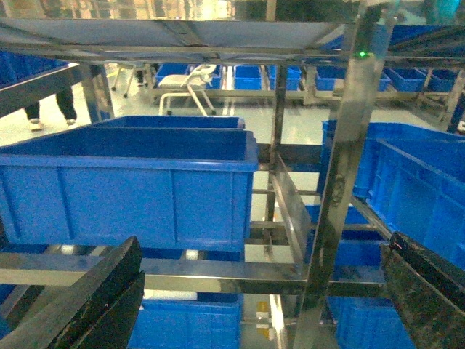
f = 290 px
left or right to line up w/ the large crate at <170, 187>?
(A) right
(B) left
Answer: B
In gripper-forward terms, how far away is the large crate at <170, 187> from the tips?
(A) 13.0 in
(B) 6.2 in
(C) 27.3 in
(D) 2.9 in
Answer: A
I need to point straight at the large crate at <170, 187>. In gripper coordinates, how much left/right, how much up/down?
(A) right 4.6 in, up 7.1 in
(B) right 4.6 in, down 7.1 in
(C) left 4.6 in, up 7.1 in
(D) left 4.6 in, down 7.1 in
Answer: D
